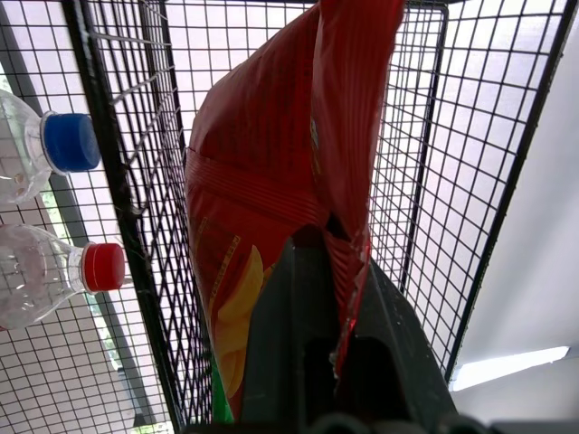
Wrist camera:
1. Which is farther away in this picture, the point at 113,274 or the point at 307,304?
point at 113,274
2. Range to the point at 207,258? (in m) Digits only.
0.142
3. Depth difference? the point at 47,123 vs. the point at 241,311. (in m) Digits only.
0.053
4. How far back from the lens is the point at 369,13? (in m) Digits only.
0.070
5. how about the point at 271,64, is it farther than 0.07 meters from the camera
yes
